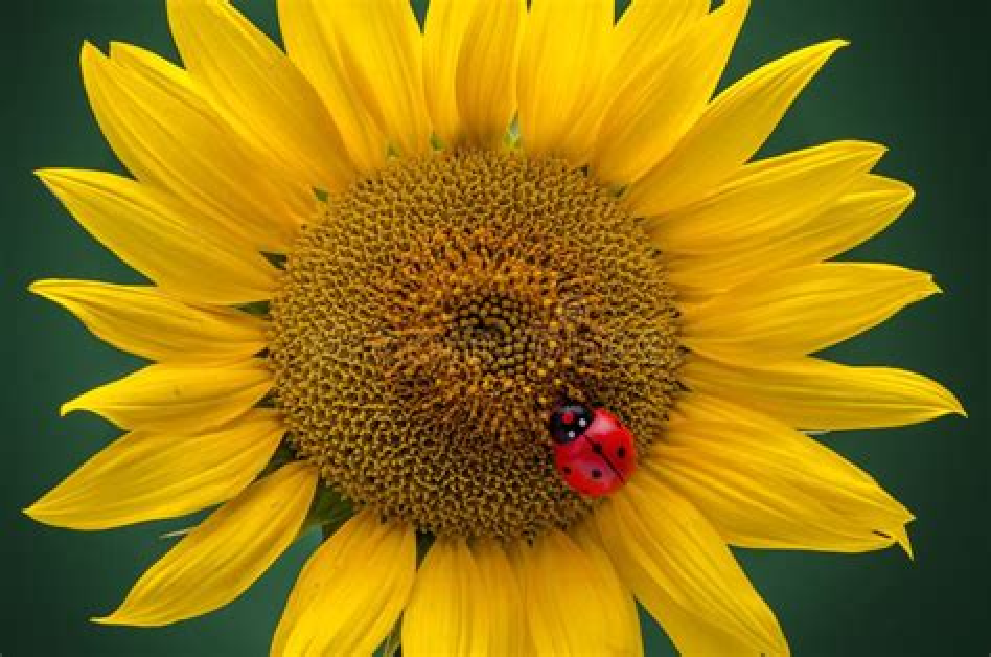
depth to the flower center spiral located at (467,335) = 11 inches.
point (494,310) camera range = 11 inches.
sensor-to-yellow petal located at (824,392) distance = 12 inches.
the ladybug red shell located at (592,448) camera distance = 11 inches.
